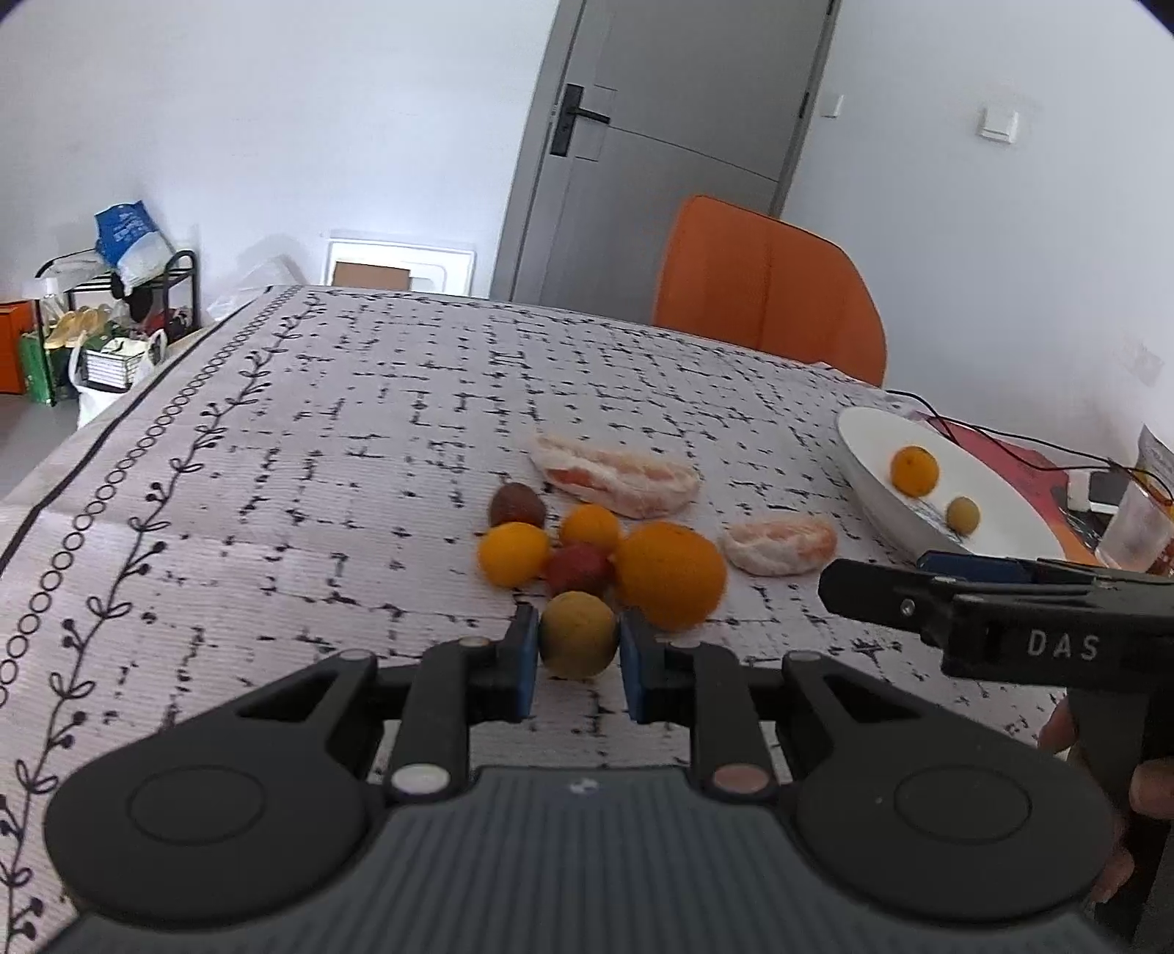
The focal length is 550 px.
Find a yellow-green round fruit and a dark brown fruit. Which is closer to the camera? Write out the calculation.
Yellow-green round fruit: pixel (577, 632), depth ≈ 13.7 cm
Dark brown fruit: pixel (517, 503), depth ≈ 21.2 cm
Depths: 13.7 < 21.2
Closer to the camera: yellow-green round fruit
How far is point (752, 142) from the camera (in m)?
1.433
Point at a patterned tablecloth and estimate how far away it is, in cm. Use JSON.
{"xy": [330, 439], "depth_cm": 23.7}
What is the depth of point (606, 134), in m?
1.365
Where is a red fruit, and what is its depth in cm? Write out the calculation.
Location: (579, 569)
Edge pixels: (546, 568), (614, 569)
Size in the image = √((614 - 546)² + (569 - 568)²) = 68 px
Physical size ≈ 2.4 cm
Distance from the camera = focal length × physical size / size in the image = 550 × 2.4 / 68 = 19.4 cm
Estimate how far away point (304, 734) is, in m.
0.064
